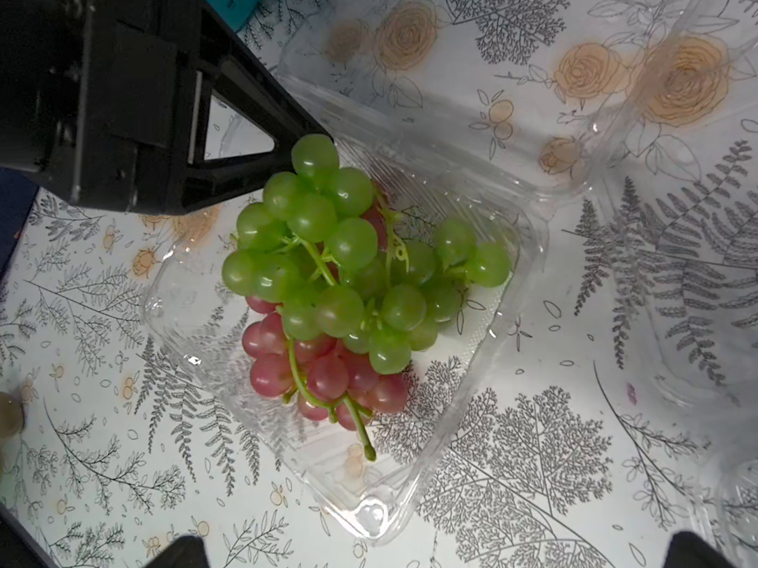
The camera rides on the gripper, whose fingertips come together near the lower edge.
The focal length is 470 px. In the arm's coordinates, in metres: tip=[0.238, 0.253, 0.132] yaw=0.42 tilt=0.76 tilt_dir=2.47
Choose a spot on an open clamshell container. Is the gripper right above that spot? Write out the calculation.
Open clamshell container: pixel (368, 514)
Where the gripper would land: (543, 472)
Gap right in the image ≈ -0.087 m
Gap up in the image ≈ -0.026 m
Image right, in the arm's axes = (cos(yaw), sin(yaw)) = (cos(0.42), sin(0.42)) = (0.913, 0.408)
Image up, in the arm's axes = (-sin(yaw), cos(yaw)) = (-0.408, 0.913)
Move = gap right × image right + gap up × image up = -0.087 × (0.913, 0.408) + (-0.026) × (-0.408, 0.913) = (-0.069, -0.059) m
Goal = tip + move = (0.238, 0.253) + (-0.069, -0.059) = (0.169, 0.194) m
Distance to move = √((-0.069)² + (-0.059)²) = 0.091 m
Lined up (within 0.02 m)? 0.091 ≥ 0.02, so no
